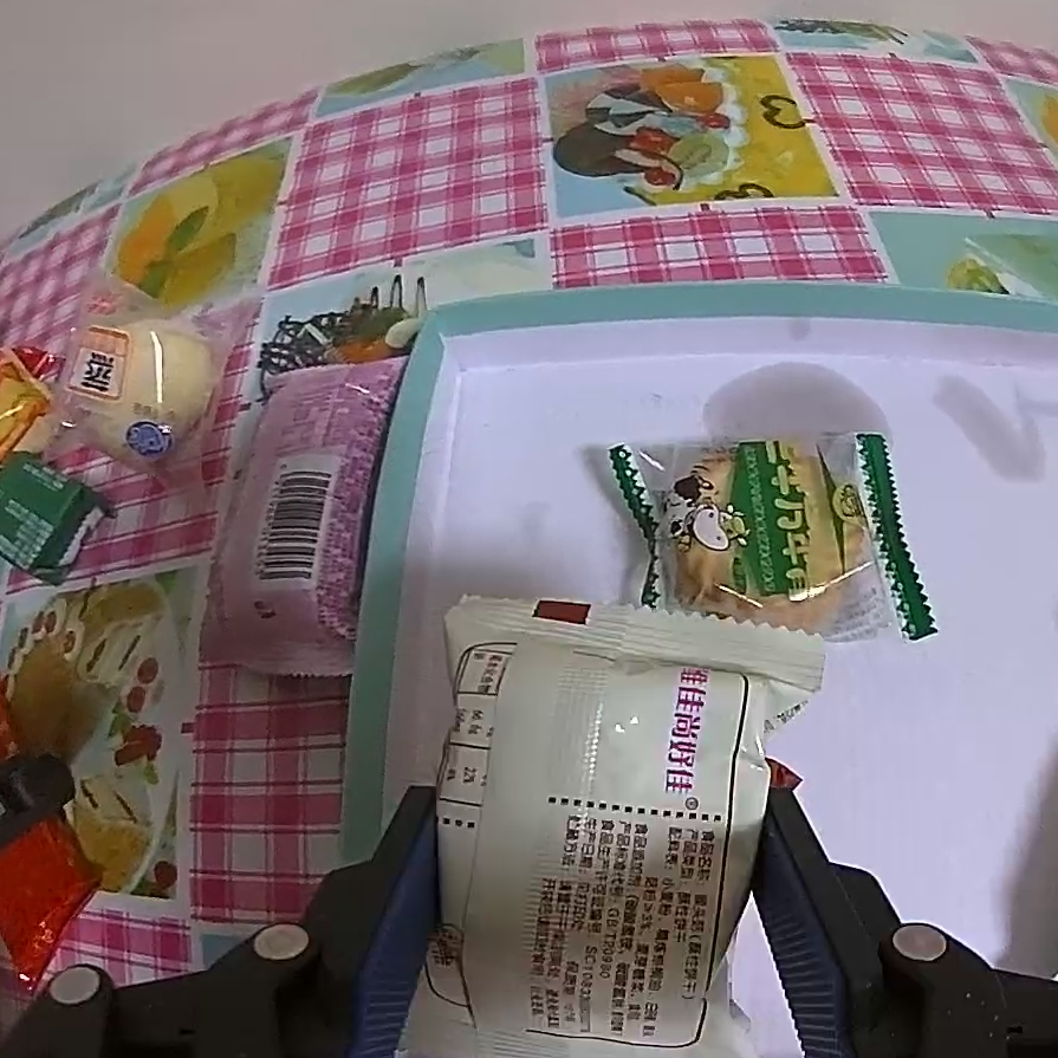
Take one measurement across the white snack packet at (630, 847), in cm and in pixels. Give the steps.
Actual span ~ 4.8 cm
Edges: (439, 819), (752, 866)
Span in pixels = sqrt((752 - 439)**2 + (866 - 819)**2) = 317 px
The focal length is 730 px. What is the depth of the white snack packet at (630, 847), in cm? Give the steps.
Depth = focal length * actual span / span in pixels = 730 * 4.8 / 317 = 11.1 cm
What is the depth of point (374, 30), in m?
0.292
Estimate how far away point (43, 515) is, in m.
0.215
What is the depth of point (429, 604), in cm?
20.4
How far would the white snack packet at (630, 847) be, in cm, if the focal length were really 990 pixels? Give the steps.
Depth = focal length * actual span / span in pixels = 990 * 4.8 / 317 = 15.0 cm
